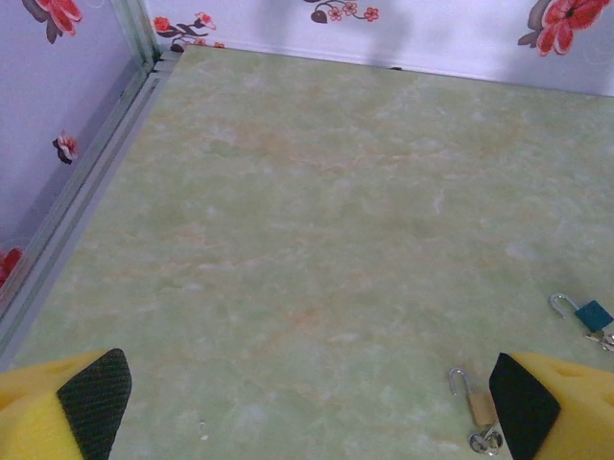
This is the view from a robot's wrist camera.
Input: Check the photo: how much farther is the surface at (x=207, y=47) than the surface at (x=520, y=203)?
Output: ~5.8 inches
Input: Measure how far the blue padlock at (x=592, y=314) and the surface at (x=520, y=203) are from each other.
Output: ~5.7 inches
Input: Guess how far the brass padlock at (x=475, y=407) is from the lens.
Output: ~12.8 inches
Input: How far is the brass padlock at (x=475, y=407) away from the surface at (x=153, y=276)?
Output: ~13.0 inches
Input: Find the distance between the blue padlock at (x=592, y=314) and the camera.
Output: ~14.7 inches
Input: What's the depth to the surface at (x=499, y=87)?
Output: ~22.6 inches
